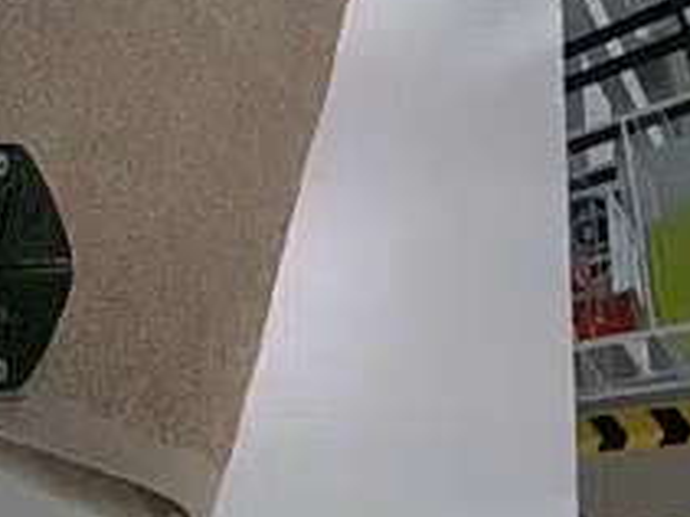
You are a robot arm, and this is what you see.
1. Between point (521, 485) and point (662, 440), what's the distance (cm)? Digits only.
198
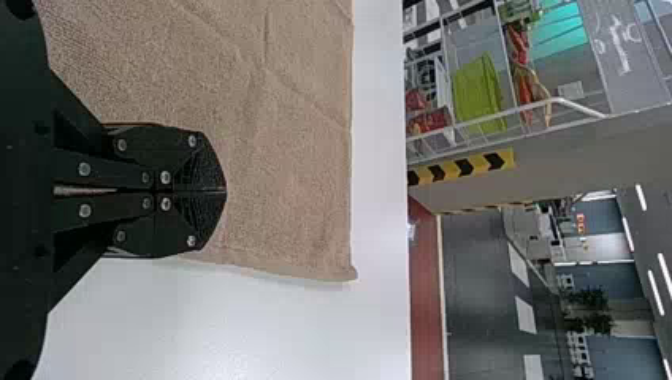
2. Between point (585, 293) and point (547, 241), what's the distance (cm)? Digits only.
592
